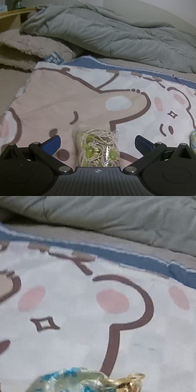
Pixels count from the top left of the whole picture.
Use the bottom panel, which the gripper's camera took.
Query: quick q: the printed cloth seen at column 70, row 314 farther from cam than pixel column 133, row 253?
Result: no
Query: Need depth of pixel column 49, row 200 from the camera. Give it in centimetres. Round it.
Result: 51 centimetres
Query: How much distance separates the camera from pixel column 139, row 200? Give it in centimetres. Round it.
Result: 50 centimetres
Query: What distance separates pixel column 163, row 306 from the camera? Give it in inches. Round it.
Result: 12 inches
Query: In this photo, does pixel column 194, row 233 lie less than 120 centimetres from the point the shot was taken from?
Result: yes
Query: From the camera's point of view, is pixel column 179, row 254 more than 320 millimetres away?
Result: yes
